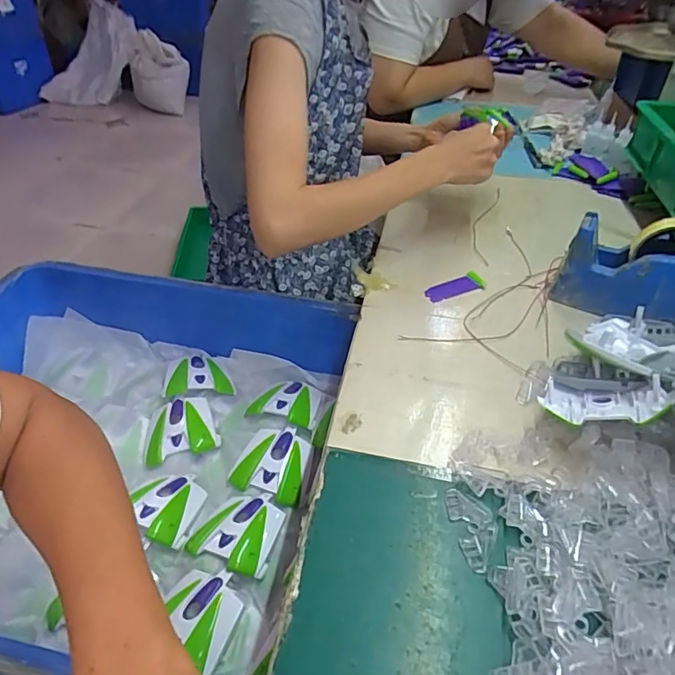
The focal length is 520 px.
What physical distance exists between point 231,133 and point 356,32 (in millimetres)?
246

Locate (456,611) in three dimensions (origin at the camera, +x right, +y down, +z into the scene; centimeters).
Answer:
(8.1, 18.5, 35.1)

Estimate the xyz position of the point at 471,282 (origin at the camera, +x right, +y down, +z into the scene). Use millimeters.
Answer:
(168, -69, 650)

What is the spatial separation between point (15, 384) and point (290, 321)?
15.98 inches

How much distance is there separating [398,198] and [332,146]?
172 millimetres

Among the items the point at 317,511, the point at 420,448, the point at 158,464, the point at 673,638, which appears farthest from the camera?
the point at 158,464

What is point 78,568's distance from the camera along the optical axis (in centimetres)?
29.1

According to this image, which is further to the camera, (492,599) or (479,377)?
(479,377)

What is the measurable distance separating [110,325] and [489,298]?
564mm

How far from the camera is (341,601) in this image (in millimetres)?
351

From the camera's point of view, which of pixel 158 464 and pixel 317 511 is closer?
pixel 317 511

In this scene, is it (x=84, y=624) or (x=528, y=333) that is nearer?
(x=84, y=624)

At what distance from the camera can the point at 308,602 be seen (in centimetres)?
35.1

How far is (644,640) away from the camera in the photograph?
304 mm

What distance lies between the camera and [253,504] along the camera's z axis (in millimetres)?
597

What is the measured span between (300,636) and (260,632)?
19.9 cm

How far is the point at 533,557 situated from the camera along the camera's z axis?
0.37 m

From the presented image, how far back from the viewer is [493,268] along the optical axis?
0.68 m

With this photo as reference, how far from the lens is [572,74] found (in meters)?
1.39

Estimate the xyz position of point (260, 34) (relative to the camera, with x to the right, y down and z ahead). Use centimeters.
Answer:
(-8.4, -33.4, 57.2)

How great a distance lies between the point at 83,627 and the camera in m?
0.27

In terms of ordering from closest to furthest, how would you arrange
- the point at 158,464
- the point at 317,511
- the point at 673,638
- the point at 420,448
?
the point at 673,638 < the point at 317,511 < the point at 420,448 < the point at 158,464

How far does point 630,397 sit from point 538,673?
0.26 metres
